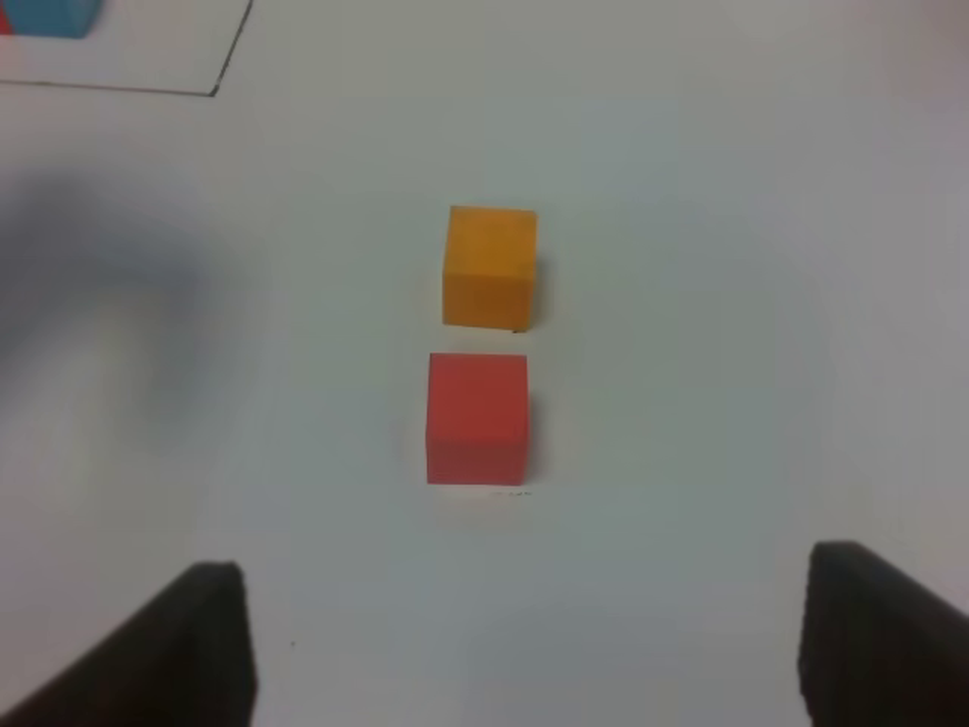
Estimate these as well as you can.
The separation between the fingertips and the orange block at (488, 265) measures 0.295 m.
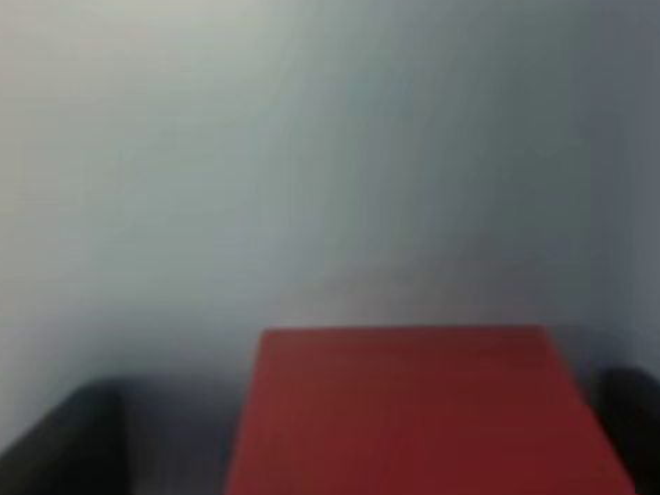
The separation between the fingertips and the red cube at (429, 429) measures 0.026 m.
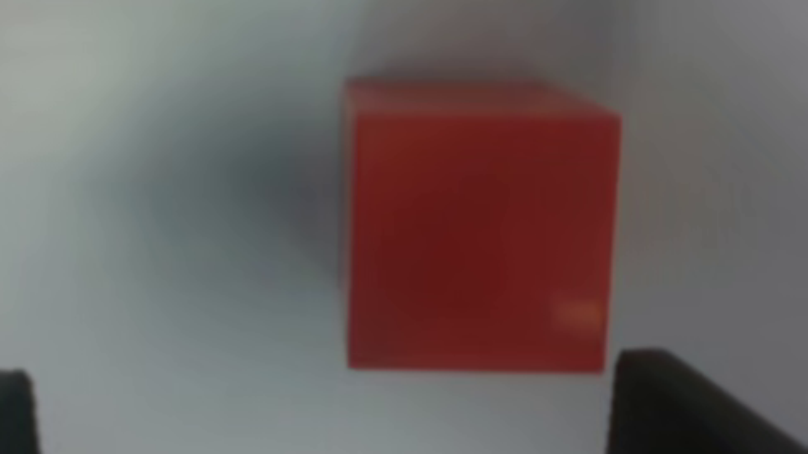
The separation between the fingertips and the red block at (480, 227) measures 0.040 m.
